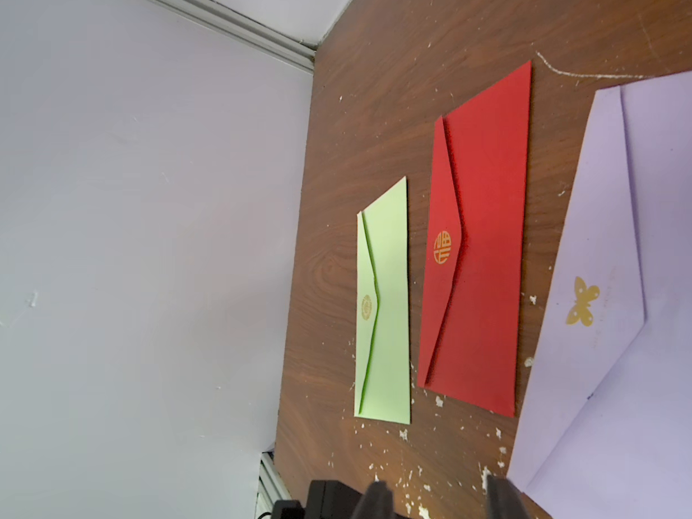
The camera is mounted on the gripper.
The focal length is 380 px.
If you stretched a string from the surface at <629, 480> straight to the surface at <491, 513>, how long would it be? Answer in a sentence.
Taking depth into account, the surface at <629, 480> and the surface at <491, 513> are 143 millimeters apart.
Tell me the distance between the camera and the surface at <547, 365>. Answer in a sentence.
The picture puts the surface at <547, 365> at a depth of 209 millimeters.
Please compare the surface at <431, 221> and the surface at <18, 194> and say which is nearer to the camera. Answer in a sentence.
From the camera's viewpoint, the closer of the surface at <431, 221> and the surface at <18, 194> is the surface at <431, 221>.
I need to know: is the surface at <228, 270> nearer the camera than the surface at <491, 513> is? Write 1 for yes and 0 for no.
0
